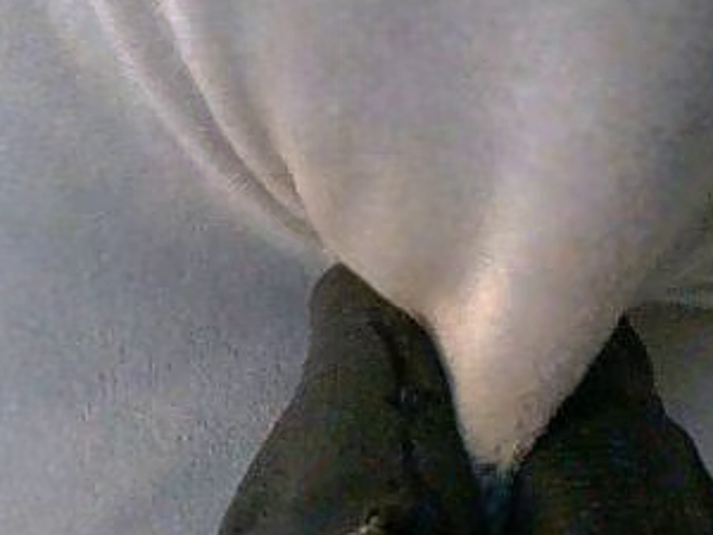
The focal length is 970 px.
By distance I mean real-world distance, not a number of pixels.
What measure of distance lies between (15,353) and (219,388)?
0.027 metres

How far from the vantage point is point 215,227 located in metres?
0.100

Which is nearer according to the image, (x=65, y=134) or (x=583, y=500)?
(x=583, y=500)

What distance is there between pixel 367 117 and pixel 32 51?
50 mm

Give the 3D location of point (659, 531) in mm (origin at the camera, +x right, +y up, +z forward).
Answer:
(19, -17, 62)

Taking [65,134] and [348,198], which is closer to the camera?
[348,198]

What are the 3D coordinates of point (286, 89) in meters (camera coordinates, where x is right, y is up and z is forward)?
(-0.005, 0.013, 0.070)

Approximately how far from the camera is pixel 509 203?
64 mm

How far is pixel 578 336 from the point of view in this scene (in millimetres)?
66

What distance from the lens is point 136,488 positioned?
0.371 feet

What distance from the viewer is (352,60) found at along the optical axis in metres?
0.065

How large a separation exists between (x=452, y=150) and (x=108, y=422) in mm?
65

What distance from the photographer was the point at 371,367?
6.8cm

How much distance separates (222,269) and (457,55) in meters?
0.048

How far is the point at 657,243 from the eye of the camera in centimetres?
6.3

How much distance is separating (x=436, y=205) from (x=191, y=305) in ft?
0.150

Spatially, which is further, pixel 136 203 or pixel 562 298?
pixel 136 203

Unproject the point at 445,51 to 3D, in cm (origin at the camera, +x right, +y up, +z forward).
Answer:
(0.6, 1.4, 6.1)

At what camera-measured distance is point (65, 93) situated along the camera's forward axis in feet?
0.331

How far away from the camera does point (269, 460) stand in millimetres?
68
